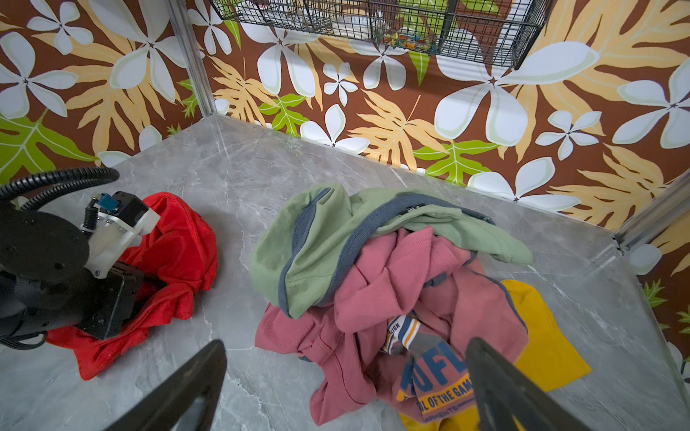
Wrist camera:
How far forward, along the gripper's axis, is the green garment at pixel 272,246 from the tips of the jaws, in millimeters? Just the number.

163

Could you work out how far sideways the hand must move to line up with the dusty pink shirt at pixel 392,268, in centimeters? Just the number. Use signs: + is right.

+4.7

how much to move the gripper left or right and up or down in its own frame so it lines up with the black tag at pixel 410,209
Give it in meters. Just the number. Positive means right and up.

[+0.073, -0.024]

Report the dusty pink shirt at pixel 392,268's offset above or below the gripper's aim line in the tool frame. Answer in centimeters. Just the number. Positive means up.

-5.7

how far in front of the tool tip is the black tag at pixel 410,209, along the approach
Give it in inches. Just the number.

6.7

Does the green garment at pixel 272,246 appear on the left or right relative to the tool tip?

left

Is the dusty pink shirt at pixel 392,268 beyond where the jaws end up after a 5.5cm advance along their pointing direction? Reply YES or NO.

YES

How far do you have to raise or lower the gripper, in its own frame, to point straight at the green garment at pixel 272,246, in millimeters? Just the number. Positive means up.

-63

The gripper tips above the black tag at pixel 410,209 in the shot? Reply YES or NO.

NO

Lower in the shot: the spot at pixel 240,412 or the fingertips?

the spot at pixel 240,412

